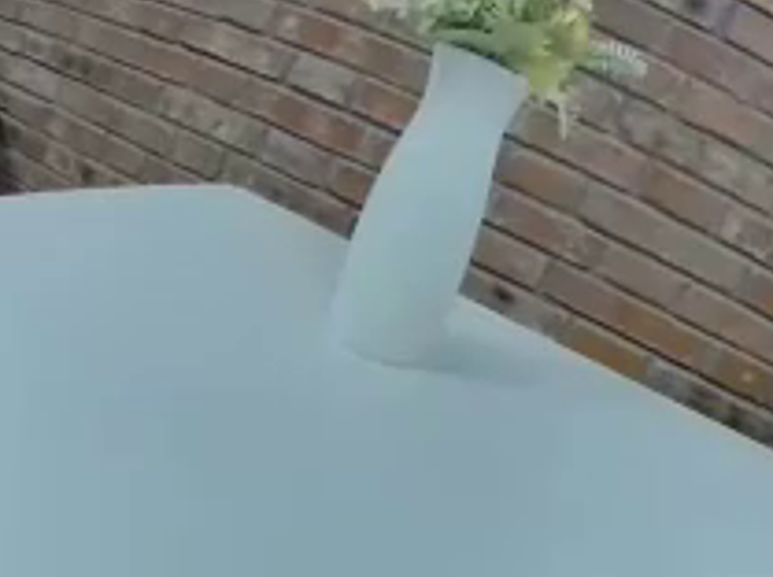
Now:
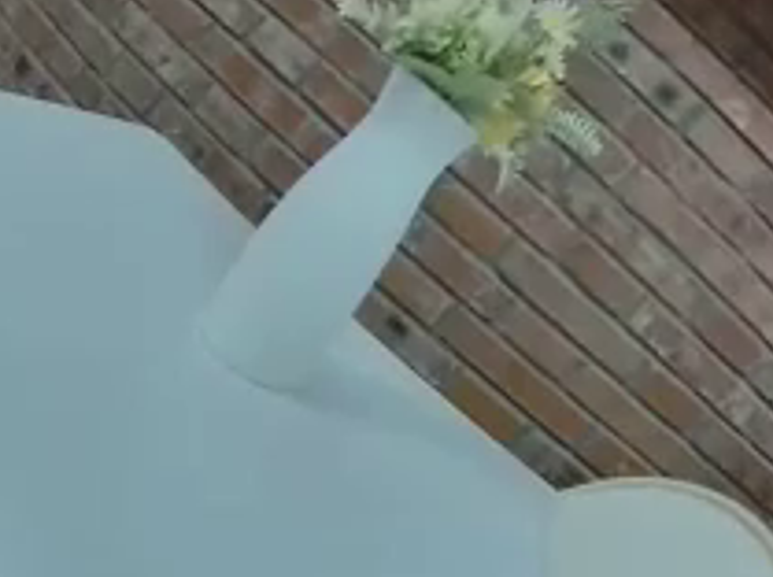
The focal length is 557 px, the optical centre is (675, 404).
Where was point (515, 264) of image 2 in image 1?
[597, 207]
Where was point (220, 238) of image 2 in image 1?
[319, 256]
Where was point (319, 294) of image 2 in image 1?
[424, 280]
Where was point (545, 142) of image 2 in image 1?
[592, 82]
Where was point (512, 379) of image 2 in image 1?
[623, 317]
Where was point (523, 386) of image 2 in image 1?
[635, 322]
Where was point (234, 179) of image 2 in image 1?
[317, 206]
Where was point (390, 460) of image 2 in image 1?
[530, 407]
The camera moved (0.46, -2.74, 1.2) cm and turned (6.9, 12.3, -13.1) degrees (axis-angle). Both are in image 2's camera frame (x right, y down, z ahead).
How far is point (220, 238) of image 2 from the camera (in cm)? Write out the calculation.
In image 1: (319, 256)
Lens distortion: too large to triangulate
Depth ≈ 44.8 cm
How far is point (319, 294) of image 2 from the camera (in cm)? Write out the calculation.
In image 1: (424, 280)
Lens distortion: too large to triangulate
Depth ≈ 35.0 cm
